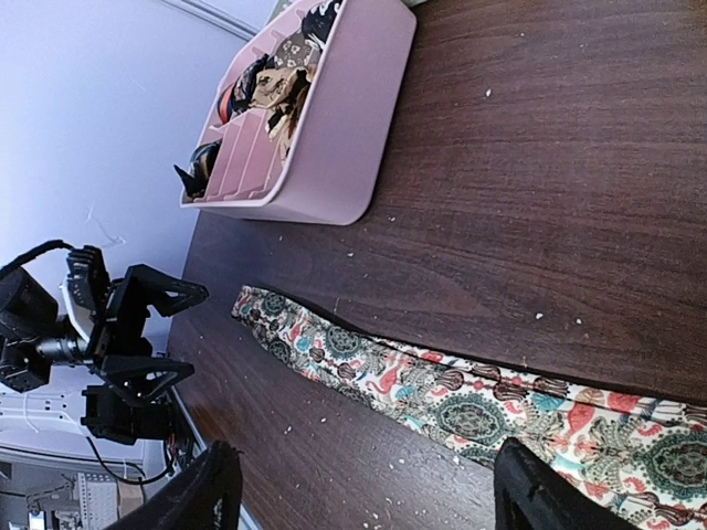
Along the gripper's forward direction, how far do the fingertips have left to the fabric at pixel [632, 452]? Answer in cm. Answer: 1.0 centimeters
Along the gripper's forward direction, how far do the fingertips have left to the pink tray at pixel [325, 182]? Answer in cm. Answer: 19.0 centimeters
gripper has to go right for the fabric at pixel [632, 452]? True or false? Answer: true
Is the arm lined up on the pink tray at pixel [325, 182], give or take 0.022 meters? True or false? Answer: false
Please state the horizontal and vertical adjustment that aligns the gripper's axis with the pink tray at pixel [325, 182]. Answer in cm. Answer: 2.5 centimeters to the left; 3.6 centimeters up
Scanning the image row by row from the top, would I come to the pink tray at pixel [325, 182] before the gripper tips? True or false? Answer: true
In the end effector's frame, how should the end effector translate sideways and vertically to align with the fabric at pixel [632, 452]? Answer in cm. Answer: 11.3 centimeters to the right; 3.2 centimeters down
